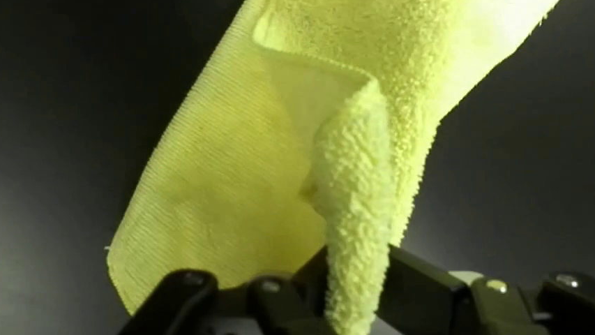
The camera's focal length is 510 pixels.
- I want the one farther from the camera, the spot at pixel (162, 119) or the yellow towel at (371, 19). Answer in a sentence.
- Between the spot at pixel (162, 119) and the yellow towel at (371, 19), the greater distance from the camera belongs to the spot at pixel (162, 119).
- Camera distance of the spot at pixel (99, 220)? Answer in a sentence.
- The spot at pixel (99, 220) has a depth from the camera of 25.0 cm.
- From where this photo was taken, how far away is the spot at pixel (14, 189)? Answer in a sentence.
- Looking through the camera, the spot at pixel (14, 189) is about 23.2 cm away.
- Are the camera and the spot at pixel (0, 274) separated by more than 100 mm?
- yes
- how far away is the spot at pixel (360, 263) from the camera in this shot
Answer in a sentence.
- The depth of the spot at pixel (360, 263) is 13.8 cm.
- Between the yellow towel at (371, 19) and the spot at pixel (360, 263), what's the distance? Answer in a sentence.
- Between the yellow towel at (371, 19) and the spot at pixel (360, 263), the distance is 8.5 cm.
